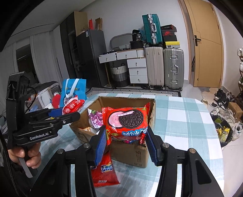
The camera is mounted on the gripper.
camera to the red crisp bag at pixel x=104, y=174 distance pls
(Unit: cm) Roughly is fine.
16 centimetres.
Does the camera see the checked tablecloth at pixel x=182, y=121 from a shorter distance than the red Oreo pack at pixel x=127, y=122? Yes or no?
No.
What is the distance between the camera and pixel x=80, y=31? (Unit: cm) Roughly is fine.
165 centimetres.
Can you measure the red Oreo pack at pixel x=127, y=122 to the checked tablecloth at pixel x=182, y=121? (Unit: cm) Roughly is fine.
31 centimetres.
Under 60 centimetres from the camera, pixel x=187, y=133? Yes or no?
Yes.
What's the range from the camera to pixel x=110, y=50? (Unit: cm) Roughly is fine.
210 centimetres.
